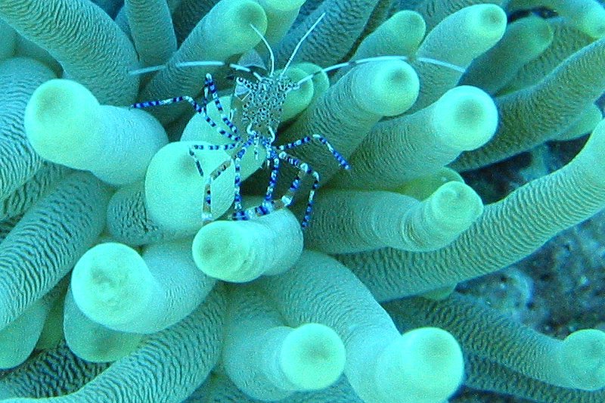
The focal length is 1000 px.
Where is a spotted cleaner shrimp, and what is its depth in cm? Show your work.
Pixel: (259, 128)
Endpoints: (198, 171), (436, 60)
Size in pixels = √((436 − 198)² + (171 − 60)²) = 263 px
Actual size ≈ 3.4 cm
Depth = focal length × actual size / size in pixels = 1000 × 3.4 / 263 = 12.9 cm
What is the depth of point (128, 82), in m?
0.115
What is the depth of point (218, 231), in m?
0.089
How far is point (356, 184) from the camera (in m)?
0.118
